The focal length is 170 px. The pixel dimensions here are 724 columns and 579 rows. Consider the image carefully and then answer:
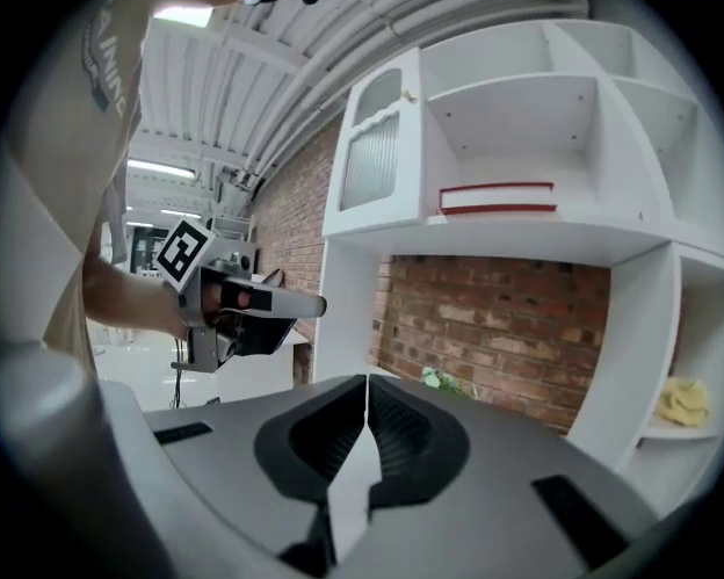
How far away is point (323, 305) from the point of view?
18.3cm

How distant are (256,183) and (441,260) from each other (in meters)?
3.027

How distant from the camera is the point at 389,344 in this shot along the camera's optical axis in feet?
2.235

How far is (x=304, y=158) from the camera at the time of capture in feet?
4.661

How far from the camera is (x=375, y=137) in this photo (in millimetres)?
361

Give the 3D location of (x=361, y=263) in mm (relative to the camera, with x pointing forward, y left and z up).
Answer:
(585, 2, 86)

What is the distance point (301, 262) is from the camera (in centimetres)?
124.7

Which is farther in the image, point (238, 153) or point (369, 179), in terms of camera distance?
point (238, 153)

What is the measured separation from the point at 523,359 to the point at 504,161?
55.7 centimetres

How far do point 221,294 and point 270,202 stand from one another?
2.402 metres

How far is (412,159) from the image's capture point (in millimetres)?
280

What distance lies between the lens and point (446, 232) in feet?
0.993

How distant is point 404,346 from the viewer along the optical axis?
0.633m

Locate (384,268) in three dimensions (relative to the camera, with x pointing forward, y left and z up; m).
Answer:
(0.716, -0.093, 0.086)

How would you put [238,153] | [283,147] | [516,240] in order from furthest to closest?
[238,153] > [283,147] > [516,240]

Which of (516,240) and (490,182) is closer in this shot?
(516,240)

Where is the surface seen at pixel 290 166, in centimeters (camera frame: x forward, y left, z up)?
(166.6, 81.0, 137.8)

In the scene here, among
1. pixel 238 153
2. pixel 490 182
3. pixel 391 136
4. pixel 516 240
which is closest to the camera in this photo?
pixel 516 240

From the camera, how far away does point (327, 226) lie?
0.459 meters

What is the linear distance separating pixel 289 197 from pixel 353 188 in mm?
1477

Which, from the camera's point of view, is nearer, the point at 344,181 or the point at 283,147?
the point at 344,181

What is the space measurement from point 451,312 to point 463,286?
0.302ft

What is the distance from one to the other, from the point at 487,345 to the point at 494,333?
40mm
